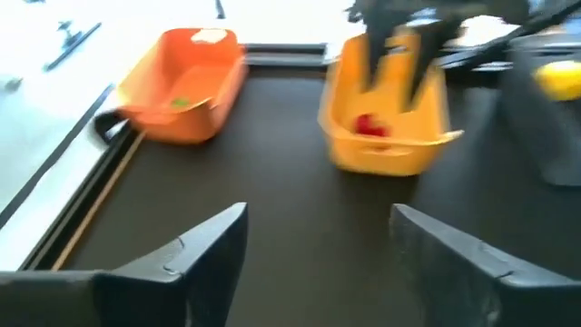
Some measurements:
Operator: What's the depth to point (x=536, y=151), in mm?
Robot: 345 mm
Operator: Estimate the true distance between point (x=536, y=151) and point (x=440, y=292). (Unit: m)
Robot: 0.370 m
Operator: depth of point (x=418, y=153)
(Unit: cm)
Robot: 30.9 cm
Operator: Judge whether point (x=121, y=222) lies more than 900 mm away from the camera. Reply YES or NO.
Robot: NO
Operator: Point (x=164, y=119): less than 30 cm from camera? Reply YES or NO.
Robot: NO
